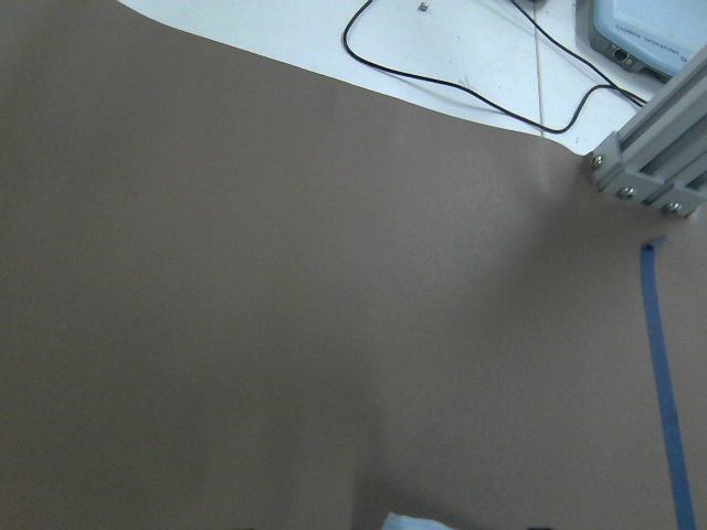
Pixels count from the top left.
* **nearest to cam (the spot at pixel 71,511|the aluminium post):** the spot at pixel 71,511
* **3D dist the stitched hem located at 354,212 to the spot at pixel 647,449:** not in the image
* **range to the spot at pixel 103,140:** 248 mm
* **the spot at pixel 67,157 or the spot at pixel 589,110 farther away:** the spot at pixel 589,110
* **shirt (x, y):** not in this picture
